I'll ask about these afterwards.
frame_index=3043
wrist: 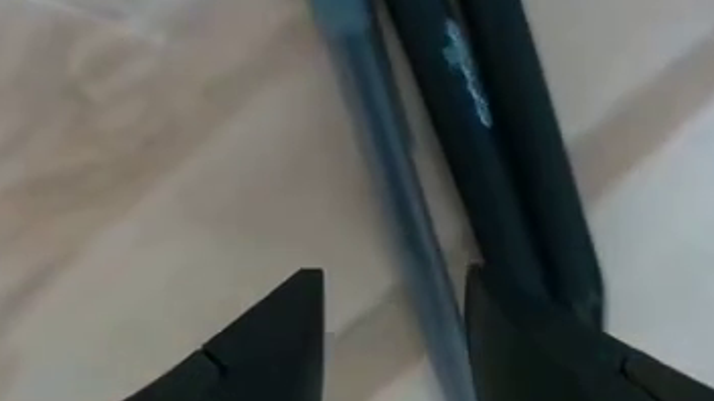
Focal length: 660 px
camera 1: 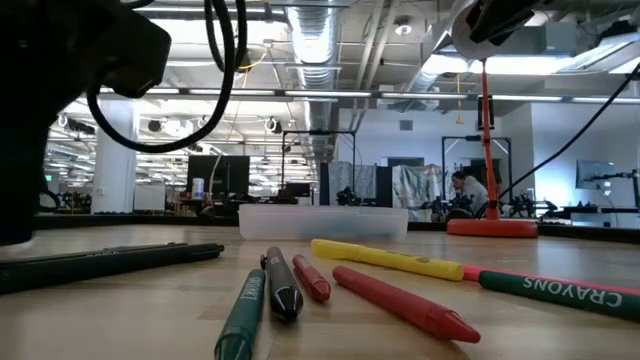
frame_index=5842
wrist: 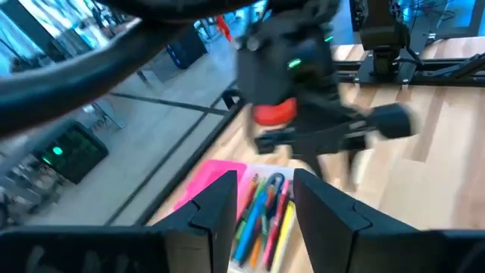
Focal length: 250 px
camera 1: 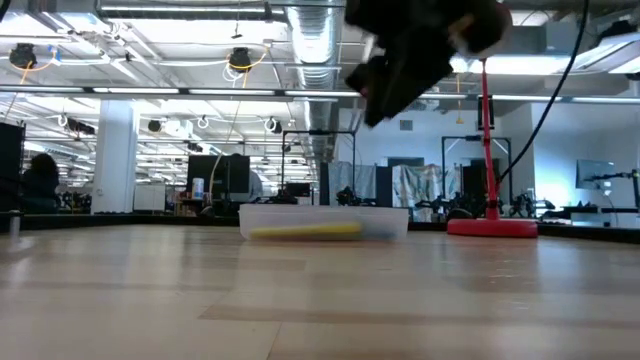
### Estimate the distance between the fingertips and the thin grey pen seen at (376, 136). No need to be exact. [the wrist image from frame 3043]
3 cm from the fingertips.

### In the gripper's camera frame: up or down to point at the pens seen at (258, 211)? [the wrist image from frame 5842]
The gripper should go down.

